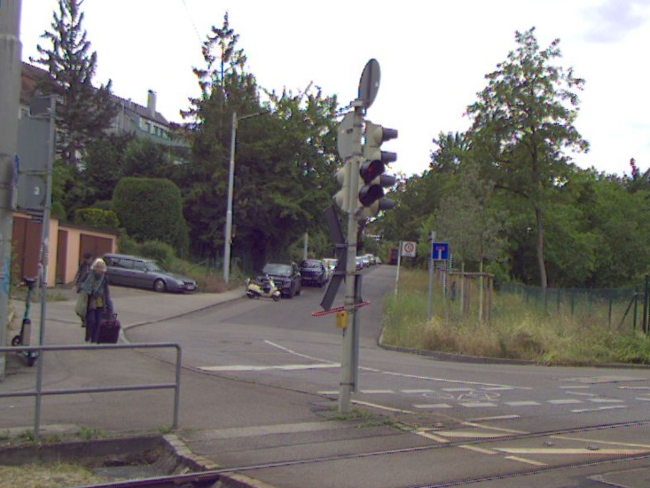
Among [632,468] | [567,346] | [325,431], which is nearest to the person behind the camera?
[632,468]

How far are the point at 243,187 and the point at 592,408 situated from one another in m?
40.7

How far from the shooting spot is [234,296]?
1385 inches

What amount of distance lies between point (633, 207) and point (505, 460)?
74145 millimetres

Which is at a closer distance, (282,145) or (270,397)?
(270,397)

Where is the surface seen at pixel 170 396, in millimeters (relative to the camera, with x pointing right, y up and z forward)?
(-1687, -1597, 9379)

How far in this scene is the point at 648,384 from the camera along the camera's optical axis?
13.3 meters

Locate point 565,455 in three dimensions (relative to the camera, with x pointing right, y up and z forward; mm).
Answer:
(2169, -1849, 7893)

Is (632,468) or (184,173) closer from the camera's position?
(632,468)

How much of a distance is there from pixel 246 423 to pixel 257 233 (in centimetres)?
4732

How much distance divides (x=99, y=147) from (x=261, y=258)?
473 inches

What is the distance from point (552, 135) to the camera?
51.2 m

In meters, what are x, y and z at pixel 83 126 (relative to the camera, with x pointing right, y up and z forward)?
(-15.41, 7.14, 55.78)

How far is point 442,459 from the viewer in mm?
7704

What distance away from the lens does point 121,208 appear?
45173 millimetres

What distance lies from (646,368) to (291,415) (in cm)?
818

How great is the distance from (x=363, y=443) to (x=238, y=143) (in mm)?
42538

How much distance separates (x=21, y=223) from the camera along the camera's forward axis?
1324 inches

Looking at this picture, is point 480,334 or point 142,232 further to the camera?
point 142,232

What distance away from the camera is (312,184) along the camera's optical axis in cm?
5058

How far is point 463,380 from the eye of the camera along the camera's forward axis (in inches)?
509

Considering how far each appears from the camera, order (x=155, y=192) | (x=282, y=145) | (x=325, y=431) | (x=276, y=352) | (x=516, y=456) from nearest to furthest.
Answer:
(x=516, y=456) < (x=325, y=431) < (x=276, y=352) < (x=155, y=192) < (x=282, y=145)

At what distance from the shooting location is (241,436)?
8689mm
